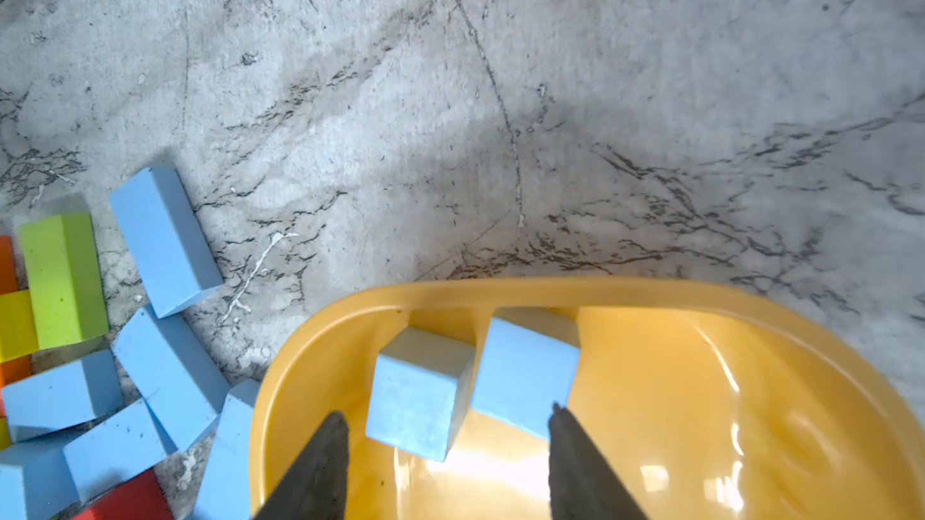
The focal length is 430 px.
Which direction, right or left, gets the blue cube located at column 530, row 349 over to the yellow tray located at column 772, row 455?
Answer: right
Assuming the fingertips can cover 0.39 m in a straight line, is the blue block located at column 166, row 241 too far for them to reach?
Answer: no
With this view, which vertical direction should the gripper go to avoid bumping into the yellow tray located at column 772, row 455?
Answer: up
